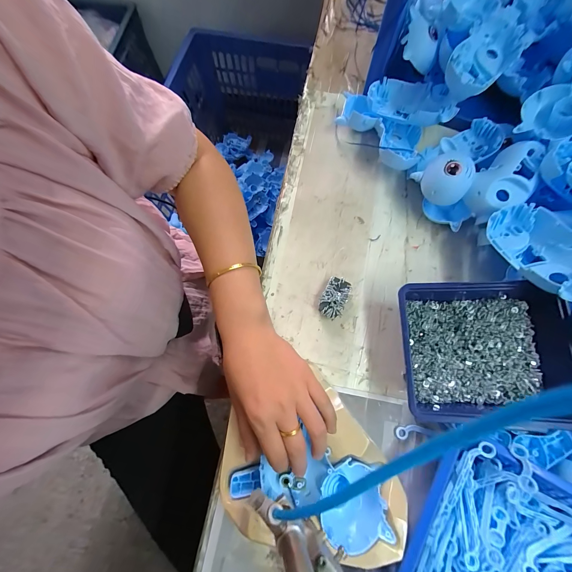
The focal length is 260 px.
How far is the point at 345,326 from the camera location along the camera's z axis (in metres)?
0.344

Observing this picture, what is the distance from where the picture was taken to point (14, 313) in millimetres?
149

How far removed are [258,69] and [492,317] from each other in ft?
4.028

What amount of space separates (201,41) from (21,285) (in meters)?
1.280

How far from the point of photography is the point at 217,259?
27.5 cm

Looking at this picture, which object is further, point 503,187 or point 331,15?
point 331,15

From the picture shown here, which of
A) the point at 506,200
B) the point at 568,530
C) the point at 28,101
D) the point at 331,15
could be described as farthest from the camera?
the point at 331,15

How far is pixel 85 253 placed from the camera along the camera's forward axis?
174mm

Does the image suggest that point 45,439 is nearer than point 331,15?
Yes

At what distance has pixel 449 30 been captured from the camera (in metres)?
0.355

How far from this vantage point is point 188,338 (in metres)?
0.385

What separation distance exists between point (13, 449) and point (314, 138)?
489 mm

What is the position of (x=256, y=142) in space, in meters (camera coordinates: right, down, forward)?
(-0.147, -0.716, 1.312)

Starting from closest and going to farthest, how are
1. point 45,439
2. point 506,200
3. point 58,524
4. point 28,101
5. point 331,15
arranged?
1. point 28,101
2. point 45,439
3. point 506,200
4. point 331,15
5. point 58,524

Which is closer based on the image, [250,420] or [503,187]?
[250,420]

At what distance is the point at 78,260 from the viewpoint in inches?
6.72

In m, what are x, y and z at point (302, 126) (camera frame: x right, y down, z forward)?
(0.027, -0.265, 0.436)

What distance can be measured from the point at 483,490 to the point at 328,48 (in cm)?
68.9

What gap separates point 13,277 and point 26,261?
1.1 cm

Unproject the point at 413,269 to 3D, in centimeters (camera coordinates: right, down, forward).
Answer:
(17.7, -2.3, 36.3)

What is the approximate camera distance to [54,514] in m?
0.849

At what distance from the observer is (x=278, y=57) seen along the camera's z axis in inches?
37.54

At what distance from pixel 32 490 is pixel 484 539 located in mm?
1264
